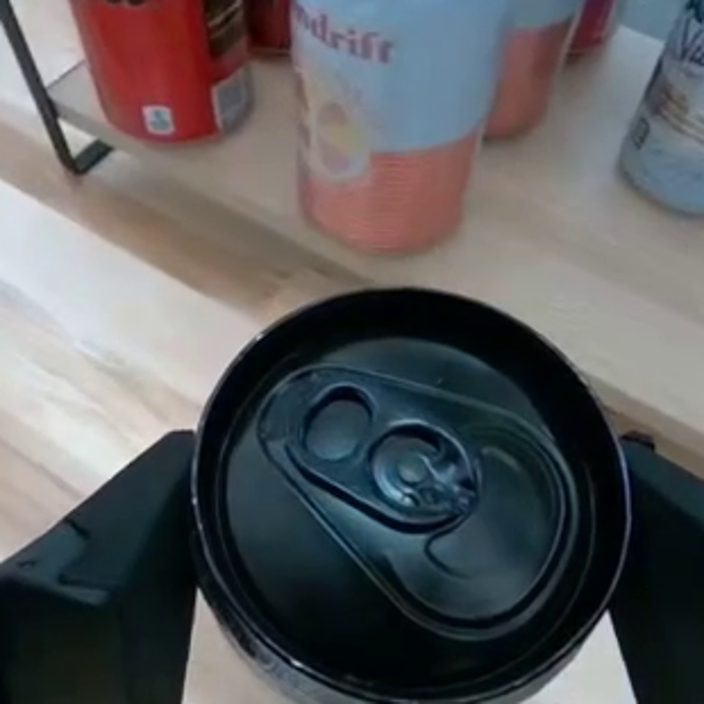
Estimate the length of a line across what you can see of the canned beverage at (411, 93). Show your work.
True size ≈ 5.9 cm
Opposite edges: (298, 93), (491, 93)
Apparent size = 491 - 298 = 193 px
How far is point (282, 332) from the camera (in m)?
0.10
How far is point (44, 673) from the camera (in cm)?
5.4
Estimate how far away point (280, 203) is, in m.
0.30
